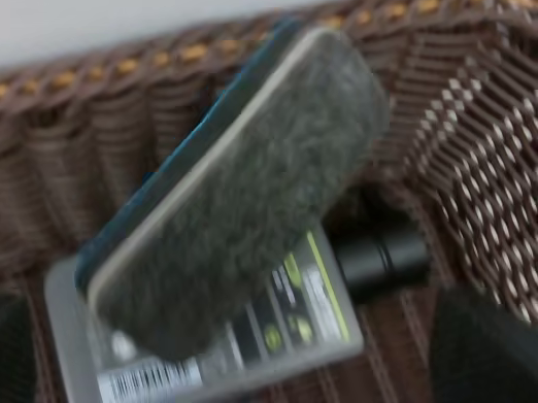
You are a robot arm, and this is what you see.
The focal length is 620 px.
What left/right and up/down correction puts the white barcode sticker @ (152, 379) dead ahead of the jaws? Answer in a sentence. In the plane perpendicular to the gripper's axis, the tool must move to align with the white barcode sticker @ (152, 379) by 2 centimetres left and 8 centimetres down.
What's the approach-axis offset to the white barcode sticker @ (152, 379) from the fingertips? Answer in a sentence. Along the gripper's pointing direction, the white barcode sticker @ (152, 379) lies ahead of the fingertips by 7 centimetres.
